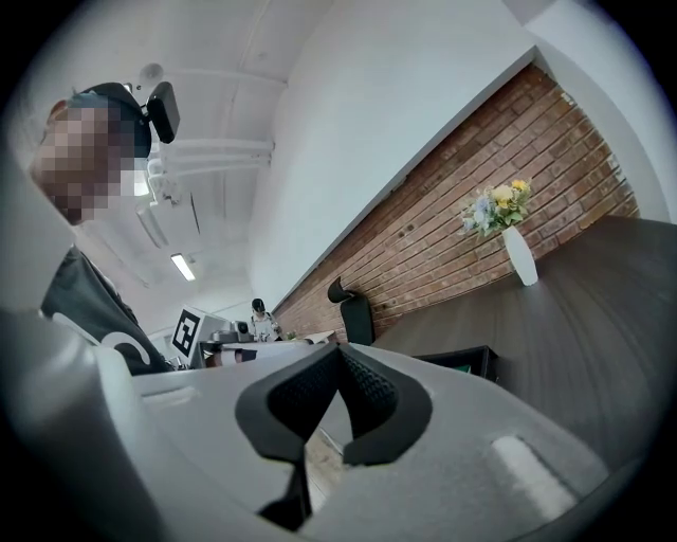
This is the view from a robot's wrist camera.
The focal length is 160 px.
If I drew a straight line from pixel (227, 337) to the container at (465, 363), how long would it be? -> 38.4 centimetres
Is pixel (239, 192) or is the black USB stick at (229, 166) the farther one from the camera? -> not in frame
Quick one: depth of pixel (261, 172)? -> 175.7 centimetres
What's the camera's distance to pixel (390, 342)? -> 66.1 centimetres
